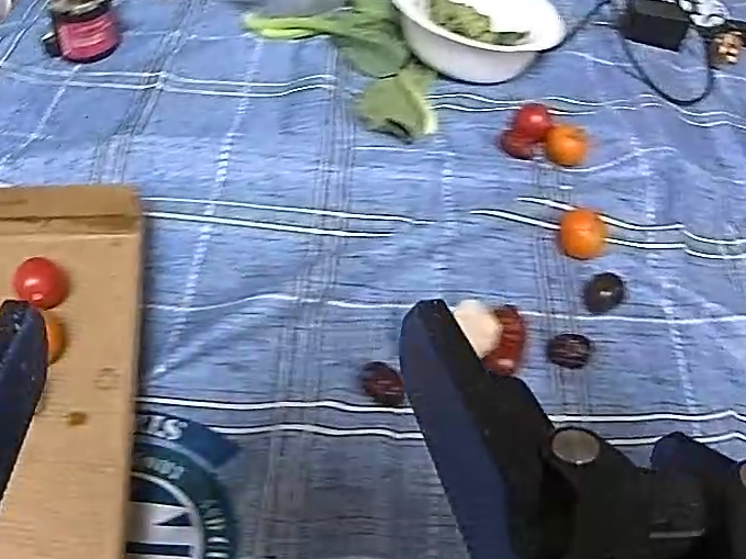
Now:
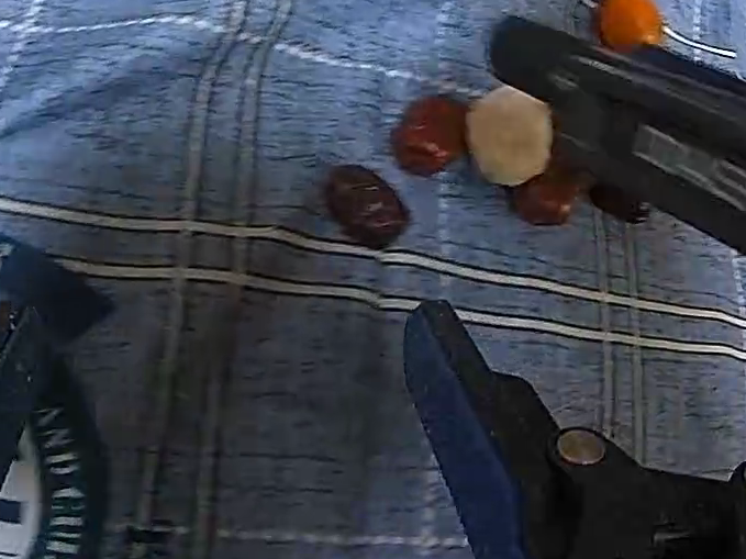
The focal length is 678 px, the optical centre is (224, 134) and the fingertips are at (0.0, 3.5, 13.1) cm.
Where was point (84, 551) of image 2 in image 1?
out of view
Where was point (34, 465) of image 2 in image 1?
[199, 526]
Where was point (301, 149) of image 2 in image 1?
[345, 358]
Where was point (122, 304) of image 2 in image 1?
[246, 446]
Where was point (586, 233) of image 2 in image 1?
[543, 380]
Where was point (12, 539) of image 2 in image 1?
out of view
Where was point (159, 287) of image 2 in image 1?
[266, 435]
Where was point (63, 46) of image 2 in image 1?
[206, 317]
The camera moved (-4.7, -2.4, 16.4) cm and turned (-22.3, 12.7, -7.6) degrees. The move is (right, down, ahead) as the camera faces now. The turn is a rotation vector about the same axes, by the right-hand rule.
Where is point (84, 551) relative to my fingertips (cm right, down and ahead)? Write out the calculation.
In image 1: out of view, so can't triangulate
Depth ≈ 14.5 cm
Right of the camera ≈ -3.6 cm
Down from the camera ≈ 10.5 cm
From the fingertips = (right, down, depth) - fingertips = (-3.6, 10.5, 14.5) - (0.0, 3.5, 13.1) = (-3.6, 7.0, 1.4) cm
Between the fingers? no
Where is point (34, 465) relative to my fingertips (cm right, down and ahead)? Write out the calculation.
In image 1: (199, 526)
Lens distortion: too large to triangulate
Depth ≈ 15.3 cm
Right of the camera ≈ -4.8 cm
Down from the camera ≈ 8.4 cm
From the fingertips = (right, down, depth) - fingertips = (-4.8, 8.4, 15.3) - (0.0, 3.5, 13.1) = (-4.8, 4.9, 2.2) cm
Between the fingers? no
